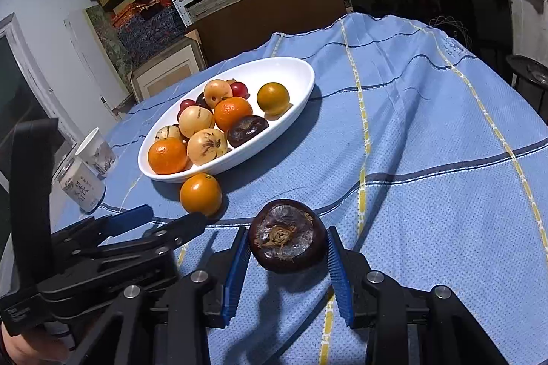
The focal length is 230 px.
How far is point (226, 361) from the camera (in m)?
0.109
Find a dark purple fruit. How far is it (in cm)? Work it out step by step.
Pixel: (287, 236)
Edge pixels: (248, 237), (326, 234)
Size in pixels = sqrt((326 - 248)**2 + (237 - 234)**2) = 78 px
True size ~ 3.8 cm
Distance = focal length * true size / size in pixels = 230 * 3.8 / 78 = 11.2 cm
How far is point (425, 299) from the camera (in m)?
0.064
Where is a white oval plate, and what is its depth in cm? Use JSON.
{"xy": [294, 73], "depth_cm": 29.9}
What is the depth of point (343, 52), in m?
0.350
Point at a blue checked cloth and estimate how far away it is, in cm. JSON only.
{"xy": [478, 200], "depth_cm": 12.2}
